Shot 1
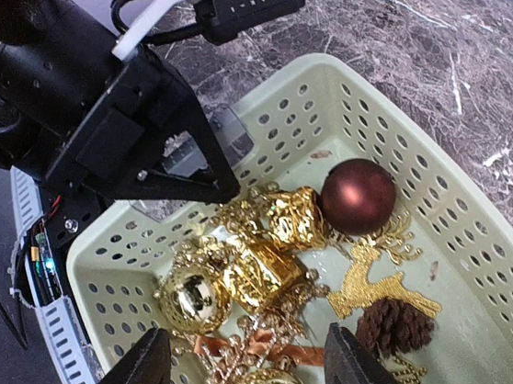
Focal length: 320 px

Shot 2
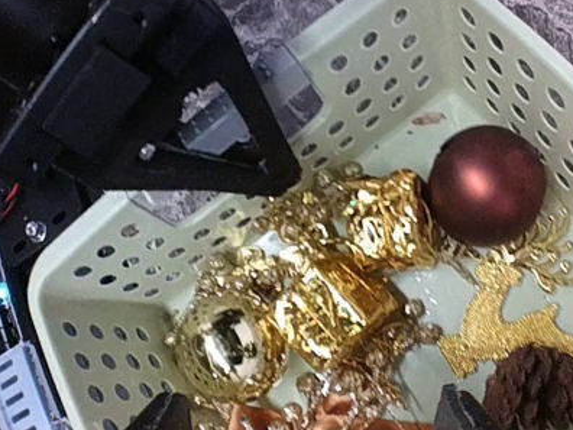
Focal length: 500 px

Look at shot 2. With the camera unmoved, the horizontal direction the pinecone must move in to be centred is left.
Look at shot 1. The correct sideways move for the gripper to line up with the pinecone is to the right.
